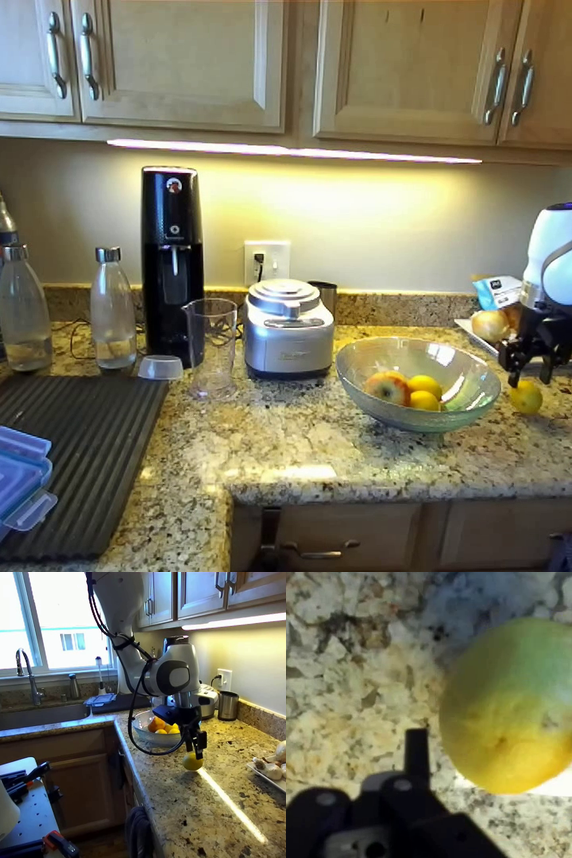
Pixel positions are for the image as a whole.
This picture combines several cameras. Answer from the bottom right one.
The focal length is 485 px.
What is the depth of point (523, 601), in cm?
20.5
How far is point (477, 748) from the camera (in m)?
0.166
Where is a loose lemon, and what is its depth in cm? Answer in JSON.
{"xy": [518, 703], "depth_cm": 15.8}
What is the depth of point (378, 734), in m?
0.242
